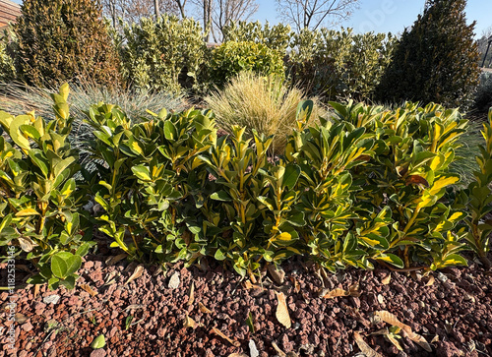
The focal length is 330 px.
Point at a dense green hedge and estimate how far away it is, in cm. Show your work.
Pixel: (164, 54)
Edge pixels: (120, 50), (208, 58)
Size in the image = √((208 - 120)² + (58 - 50)²) = 88 px
Real size ≈ 71.0 cm
Depth = focal length × real size / size in the image = 330 × 71.0 / 88 = 266.2 cm
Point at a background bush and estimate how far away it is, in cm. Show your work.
Pixel: (339, 62)
Edge pixels: (287, 63), (390, 60)
Size in the image = √((390 - 287)² + (63 - 60)²) = 103 px
Real size ≈ 92.8 cm
Depth = focal length × real size / size in the image = 330 × 92.8 / 103 = 297.3 cm
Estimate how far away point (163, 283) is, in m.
0.944
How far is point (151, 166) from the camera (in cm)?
82.2
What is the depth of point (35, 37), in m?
1.911
